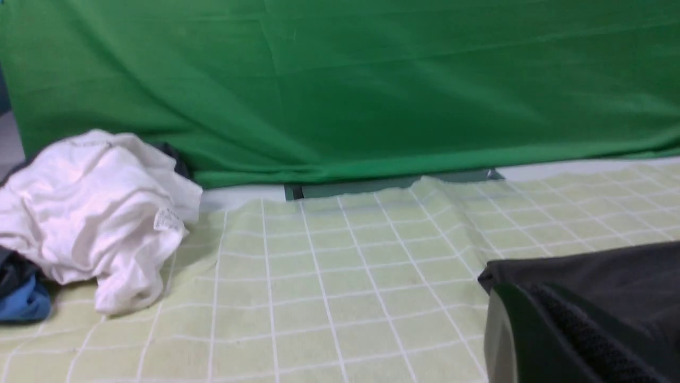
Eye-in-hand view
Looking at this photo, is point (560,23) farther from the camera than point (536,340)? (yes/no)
yes
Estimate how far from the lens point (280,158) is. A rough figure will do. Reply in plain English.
The distance from the camera to point (280,158) is 66cm.
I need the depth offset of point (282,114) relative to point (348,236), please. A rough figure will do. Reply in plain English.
With point (348,236) set to zero depth, point (282,114) sits at 11cm.
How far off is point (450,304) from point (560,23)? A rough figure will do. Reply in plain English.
The estimated distance from point (450,304) to point (560,23) is 44cm.
